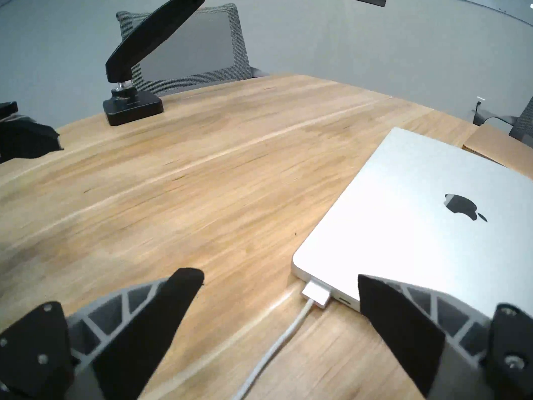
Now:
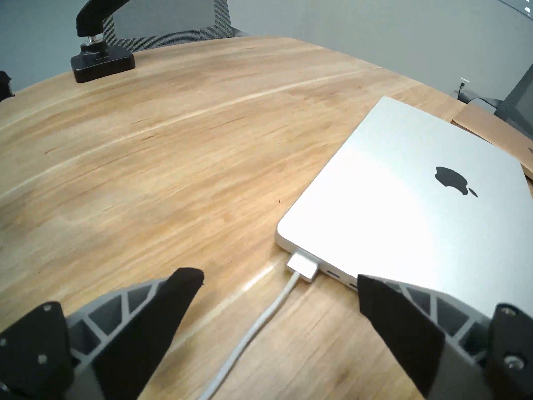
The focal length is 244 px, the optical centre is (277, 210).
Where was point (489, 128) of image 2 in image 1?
[502, 150]
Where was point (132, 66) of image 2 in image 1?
[161, 110]
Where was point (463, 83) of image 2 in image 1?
[479, 101]
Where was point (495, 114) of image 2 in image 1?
[511, 133]
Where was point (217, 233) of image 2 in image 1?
[240, 263]
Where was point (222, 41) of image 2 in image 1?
[242, 82]
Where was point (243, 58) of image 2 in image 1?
[261, 99]
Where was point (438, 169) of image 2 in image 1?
[448, 196]
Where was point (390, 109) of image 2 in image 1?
[400, 139]
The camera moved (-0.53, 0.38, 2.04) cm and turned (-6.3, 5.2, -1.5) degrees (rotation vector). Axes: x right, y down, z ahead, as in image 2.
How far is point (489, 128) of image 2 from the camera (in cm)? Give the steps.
In image 1: (502, 150)
Lens distortion: too large to triangulate
Depth by eye ≈ 35.3 cm
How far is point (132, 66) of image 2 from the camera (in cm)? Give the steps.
In image 1: (161, 110)
Lens distortion: too large to triangulate
Depth by eye ≈ 35.9 cm
